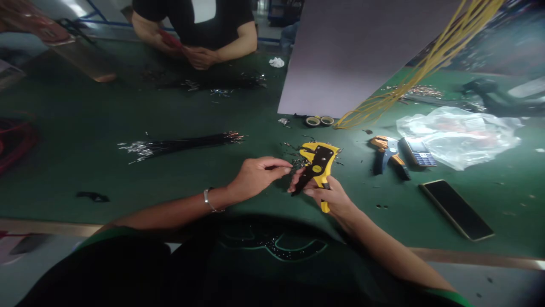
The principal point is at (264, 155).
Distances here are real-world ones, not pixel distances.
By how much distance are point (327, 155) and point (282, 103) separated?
0.275 m

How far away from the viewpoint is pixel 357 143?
1.396 ft

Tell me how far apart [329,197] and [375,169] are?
25.9 cm

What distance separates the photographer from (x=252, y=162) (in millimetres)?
231

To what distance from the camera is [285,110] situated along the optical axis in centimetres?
43.7

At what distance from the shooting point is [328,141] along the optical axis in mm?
417

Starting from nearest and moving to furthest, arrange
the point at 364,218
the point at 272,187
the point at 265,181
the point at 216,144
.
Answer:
1. the point at 265,181
2. the point at 364,218
3. the point at 272,187
4. the point at 216,144

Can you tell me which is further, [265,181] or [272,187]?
[272,187]

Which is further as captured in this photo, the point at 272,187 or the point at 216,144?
the point at 216,144

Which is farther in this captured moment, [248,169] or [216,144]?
[216,144]

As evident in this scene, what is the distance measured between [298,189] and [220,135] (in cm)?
29.3

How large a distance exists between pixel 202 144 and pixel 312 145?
0.984 ft

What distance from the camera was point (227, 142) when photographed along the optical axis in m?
0.397

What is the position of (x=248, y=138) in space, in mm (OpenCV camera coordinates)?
(-48, -66, 405)

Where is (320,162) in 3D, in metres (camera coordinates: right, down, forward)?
(0.103, 0.019, 0.250)

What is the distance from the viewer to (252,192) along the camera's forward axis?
22.1cm

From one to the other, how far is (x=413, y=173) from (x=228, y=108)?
0.620 m

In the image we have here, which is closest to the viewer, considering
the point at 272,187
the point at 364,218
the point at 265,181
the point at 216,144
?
the point at 265,181

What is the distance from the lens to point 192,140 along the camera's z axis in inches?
15.49

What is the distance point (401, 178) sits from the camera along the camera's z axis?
0.377m

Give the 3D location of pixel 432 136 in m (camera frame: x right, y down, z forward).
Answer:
(0.545, -0.080, 0.436)

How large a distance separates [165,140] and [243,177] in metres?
0.322

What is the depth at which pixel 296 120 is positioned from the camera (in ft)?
1.489
